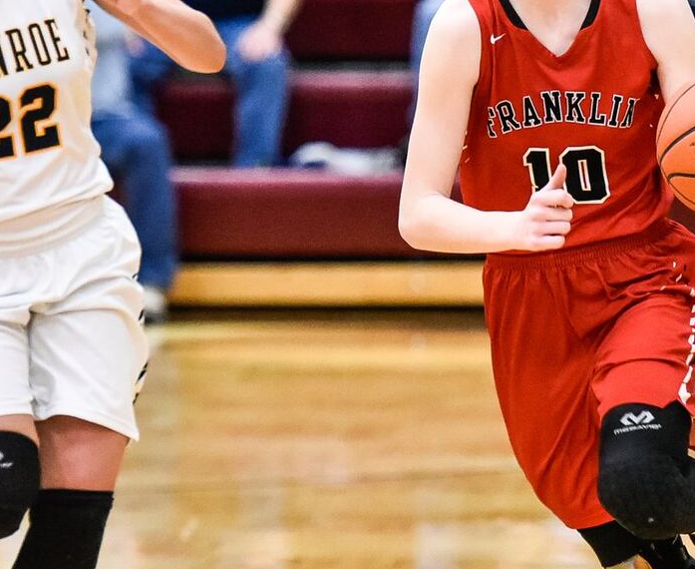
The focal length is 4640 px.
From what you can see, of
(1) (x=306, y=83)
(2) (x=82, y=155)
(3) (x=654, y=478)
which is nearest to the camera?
(3) (x=654, y=478)

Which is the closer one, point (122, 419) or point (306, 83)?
point (122, 419)

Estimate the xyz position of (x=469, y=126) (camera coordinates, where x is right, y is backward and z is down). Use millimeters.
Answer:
(201, -7668, -261)

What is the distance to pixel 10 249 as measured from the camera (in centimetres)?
810

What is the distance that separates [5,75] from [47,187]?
0.22 metres

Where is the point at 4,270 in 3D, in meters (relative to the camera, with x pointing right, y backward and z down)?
(-0.60, -8.09, -0.03)

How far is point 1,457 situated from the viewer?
7747 millimetres

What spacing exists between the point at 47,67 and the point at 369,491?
412cm

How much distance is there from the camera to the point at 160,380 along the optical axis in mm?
15052

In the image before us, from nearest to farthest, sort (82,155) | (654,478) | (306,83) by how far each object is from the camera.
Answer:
(654,478)
(82,155)
(306,83)

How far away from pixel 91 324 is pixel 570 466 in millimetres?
1040

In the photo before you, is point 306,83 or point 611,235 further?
point 306,83

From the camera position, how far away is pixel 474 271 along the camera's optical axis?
662 inches

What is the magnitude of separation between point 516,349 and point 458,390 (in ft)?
23.0

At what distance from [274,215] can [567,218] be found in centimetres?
1068

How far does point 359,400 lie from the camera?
47.1ft

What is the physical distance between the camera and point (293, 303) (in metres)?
17.6

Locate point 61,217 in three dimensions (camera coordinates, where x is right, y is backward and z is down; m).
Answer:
(-0.50, -8.16, -0.12)

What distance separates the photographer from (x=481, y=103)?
7605 millimetres

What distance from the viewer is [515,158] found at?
299 inches

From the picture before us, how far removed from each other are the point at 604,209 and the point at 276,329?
9.38m

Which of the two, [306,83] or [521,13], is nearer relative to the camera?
[521,13]

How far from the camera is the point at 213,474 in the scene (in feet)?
41.0
